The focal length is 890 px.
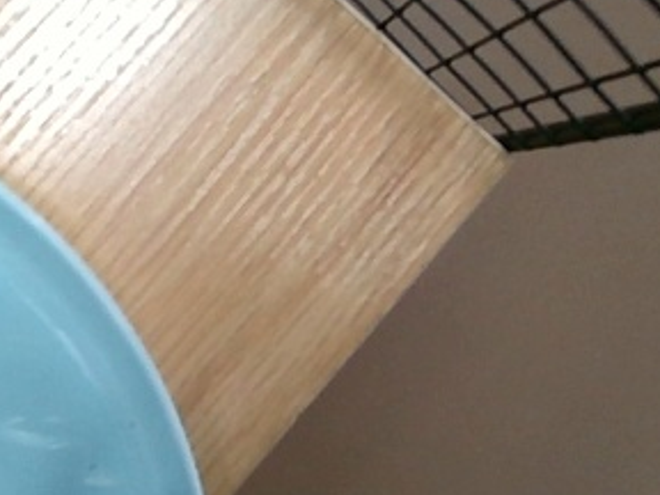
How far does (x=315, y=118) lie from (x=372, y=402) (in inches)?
7.67

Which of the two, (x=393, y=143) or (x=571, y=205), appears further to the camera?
(x=571, y=205)

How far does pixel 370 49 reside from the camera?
16.7 centimetres

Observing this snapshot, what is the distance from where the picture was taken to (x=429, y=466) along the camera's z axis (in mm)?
347

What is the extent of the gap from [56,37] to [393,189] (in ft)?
0.22

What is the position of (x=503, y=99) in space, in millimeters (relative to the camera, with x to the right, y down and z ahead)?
(65, -56, 342)

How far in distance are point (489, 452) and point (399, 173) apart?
209 millimetres

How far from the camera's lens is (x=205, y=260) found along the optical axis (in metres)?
0.17

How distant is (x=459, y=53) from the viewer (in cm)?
33.4

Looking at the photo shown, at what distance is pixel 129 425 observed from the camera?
0.503 ft

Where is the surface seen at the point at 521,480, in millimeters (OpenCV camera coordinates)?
(75, 92, 354)

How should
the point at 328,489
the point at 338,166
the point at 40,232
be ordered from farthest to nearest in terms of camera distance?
1. the point at 328,489
2. the point at 338,166
3. the point at 40,232

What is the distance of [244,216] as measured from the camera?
166 millimetres

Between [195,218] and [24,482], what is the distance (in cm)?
5.6

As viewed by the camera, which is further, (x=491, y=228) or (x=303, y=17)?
(x=491, y=228)

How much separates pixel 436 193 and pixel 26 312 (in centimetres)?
7.9

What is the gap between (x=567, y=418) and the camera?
0.35 metres

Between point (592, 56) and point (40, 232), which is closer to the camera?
point (40, 232)

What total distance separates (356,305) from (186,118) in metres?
0.05

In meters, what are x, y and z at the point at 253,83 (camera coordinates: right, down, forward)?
(-0.014, -0.030, 0.164)

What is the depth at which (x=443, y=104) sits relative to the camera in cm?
17.0

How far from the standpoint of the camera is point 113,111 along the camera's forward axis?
160 millimetres

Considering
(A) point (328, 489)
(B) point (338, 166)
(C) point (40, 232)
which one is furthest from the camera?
(A) point (328, 489)
